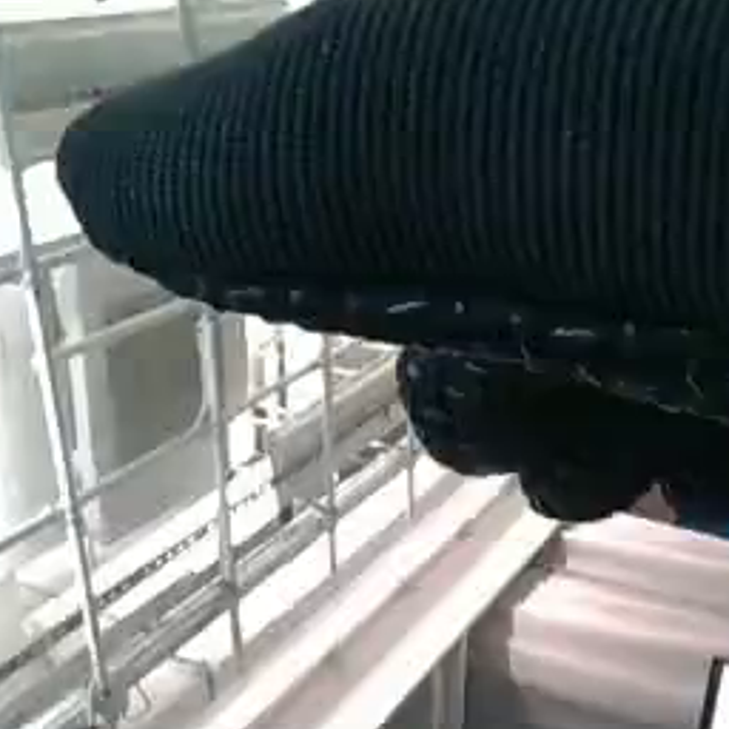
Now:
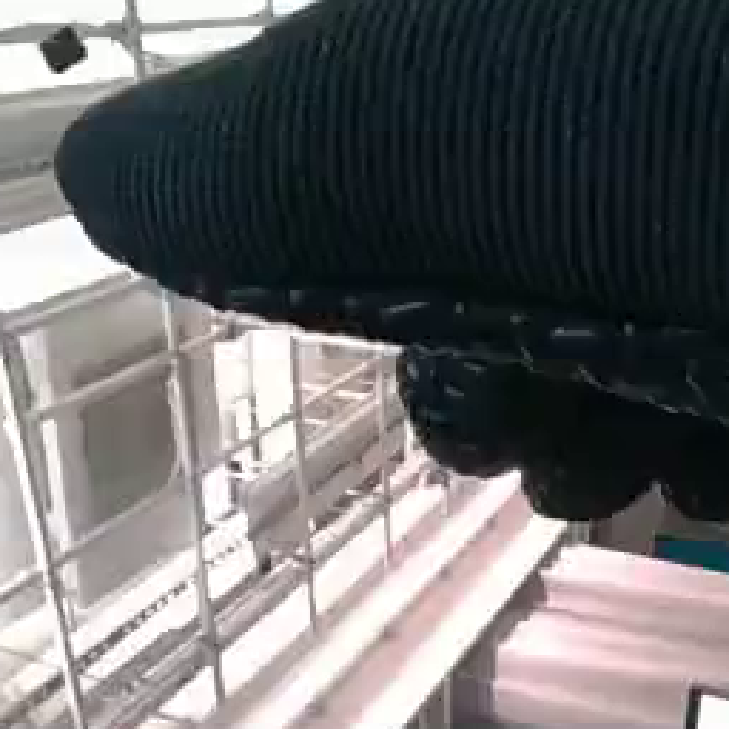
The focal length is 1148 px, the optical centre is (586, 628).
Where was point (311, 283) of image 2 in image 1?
on the gripper
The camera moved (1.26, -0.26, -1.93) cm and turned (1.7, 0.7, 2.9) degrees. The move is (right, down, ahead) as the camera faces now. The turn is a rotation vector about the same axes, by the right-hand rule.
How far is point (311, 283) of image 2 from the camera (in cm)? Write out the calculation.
Match in image 1: it moves with the camera, so can't triangulate
Depth ≈ 7.5 cm
